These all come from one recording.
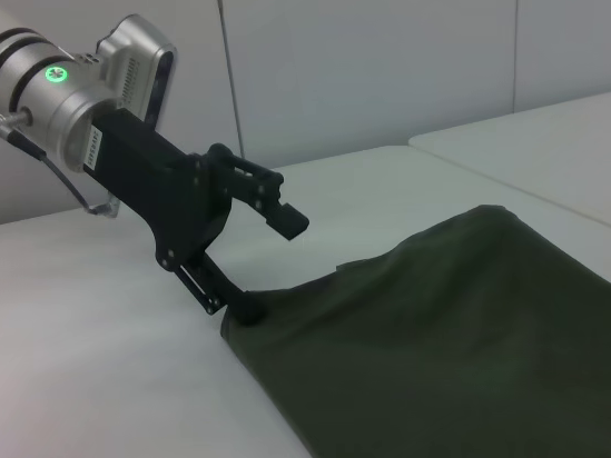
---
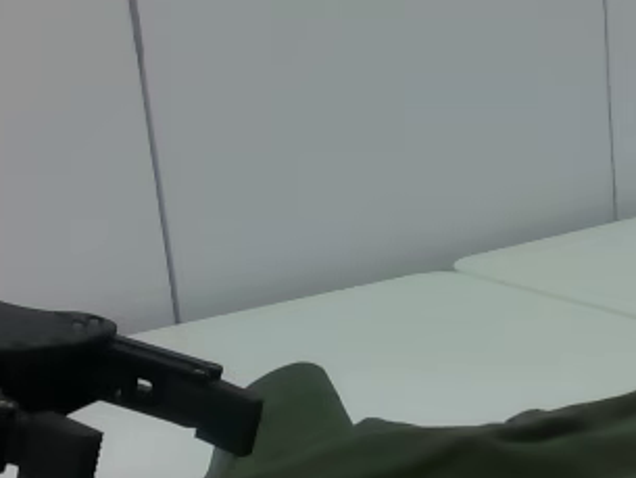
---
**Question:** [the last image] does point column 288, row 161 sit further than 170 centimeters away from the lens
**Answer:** no

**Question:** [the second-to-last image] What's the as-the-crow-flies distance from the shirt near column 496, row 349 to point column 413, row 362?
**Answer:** Just about 5.0 centimeters.

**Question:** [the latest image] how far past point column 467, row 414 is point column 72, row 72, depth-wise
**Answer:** 19.8 centimeters.

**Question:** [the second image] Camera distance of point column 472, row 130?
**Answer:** 94.0 centimeters from the camera.

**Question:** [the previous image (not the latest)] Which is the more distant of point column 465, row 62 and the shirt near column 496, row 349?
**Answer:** It would be point column 465, row 62.

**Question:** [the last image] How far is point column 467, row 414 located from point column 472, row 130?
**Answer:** Around 37.9 centimeters, point to point.

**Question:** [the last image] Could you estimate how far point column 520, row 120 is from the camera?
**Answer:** Point column 520, row 120 sits about 95.8 centimeters away.

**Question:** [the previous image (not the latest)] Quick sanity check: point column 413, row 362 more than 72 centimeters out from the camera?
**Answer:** no

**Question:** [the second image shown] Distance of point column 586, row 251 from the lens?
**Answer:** The camera is 91.8 centimeters from point column 586, row 251.

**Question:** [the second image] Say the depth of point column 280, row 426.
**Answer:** Maybe 59.8 centimeters.

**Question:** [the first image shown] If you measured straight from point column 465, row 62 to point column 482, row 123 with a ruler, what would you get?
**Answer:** I'd say 8.0 centimeters.

